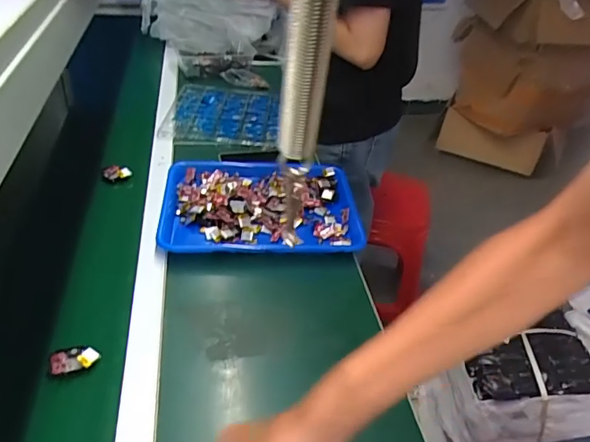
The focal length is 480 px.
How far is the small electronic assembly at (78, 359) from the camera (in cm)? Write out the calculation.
Endpoints: (49, 365), (101, 356)
Actual size ~ 6.4 cm
Apparent size = sqrt((101 - 49)**2 + (365 - 356)**2) = 53 px
Distance from the camera = focal length * actual size / apparent size = 480 * 6.4 / 53 = 58.0 cm
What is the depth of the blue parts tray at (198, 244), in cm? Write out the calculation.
Endpoints: (157, 224), (363, 225)
Actual size ~ 36.7 cm
Apparent size = sqrt((363 - 157)**2 + (225 - 224)**2) = 206 px
Distance from the camera = focal length * actual size / apparent size = 480 * 36.7 / 206 = 85.5 cm
